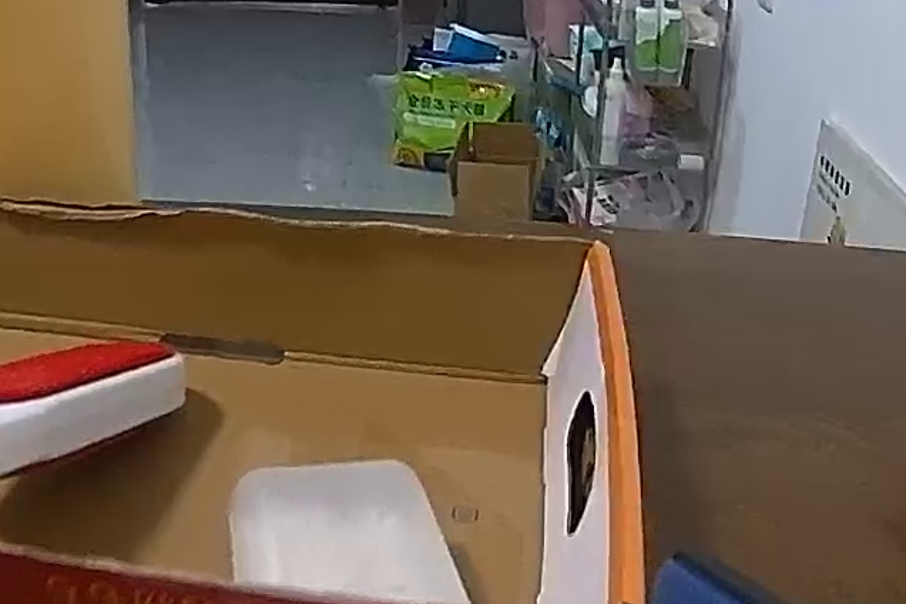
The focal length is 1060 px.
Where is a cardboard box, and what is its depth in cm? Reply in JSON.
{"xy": [496, 170], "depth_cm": 215.6}
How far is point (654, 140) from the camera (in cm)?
203.9
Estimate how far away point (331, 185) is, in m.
2.861
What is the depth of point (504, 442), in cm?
42.3
